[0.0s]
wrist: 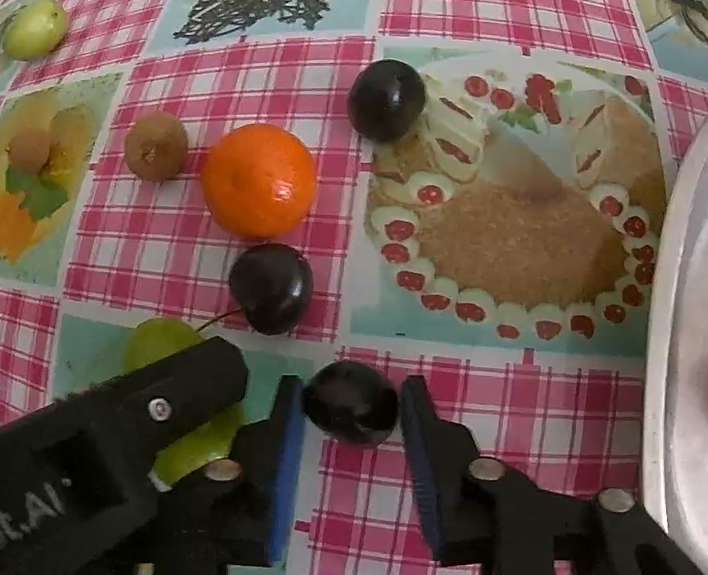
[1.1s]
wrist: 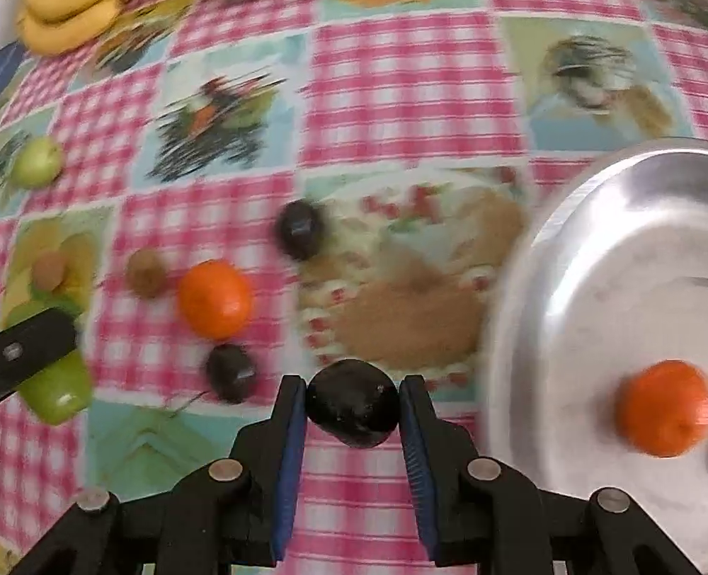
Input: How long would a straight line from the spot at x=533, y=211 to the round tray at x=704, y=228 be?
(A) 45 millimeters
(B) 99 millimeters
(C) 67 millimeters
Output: (B)
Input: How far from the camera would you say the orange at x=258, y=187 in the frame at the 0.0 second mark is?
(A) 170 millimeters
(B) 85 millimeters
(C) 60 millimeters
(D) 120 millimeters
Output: (D)
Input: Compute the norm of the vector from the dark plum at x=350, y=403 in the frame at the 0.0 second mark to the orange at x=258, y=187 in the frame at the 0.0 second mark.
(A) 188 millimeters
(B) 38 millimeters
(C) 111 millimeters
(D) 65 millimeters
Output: (D)
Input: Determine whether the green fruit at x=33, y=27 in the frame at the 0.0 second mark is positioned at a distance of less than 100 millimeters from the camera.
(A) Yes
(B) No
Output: (B)
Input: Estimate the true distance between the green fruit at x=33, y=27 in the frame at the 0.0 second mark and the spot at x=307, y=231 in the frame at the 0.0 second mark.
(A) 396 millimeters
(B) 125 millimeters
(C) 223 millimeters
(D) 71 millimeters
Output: (C)
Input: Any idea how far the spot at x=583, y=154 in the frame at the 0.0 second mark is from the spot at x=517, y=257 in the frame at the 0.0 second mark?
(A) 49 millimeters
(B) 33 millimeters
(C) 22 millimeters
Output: (A)
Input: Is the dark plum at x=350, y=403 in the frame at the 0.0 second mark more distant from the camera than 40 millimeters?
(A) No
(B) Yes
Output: (B)
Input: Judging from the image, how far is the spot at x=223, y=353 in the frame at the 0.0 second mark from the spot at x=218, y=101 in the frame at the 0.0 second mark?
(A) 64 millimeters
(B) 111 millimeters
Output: (B)
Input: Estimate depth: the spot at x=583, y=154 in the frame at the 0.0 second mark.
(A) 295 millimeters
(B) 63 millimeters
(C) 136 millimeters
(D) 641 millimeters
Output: (C)
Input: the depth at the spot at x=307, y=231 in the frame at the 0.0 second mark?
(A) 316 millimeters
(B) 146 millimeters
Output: (B)
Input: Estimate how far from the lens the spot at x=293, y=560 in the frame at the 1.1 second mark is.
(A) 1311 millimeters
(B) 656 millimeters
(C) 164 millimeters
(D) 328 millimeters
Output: (C)
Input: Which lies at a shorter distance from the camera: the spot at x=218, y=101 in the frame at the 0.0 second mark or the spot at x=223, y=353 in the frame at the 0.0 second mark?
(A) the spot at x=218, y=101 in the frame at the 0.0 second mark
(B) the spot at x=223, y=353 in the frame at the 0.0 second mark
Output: (B)
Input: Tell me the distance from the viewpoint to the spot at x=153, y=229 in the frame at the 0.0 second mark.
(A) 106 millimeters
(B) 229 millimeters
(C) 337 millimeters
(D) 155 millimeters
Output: (D)
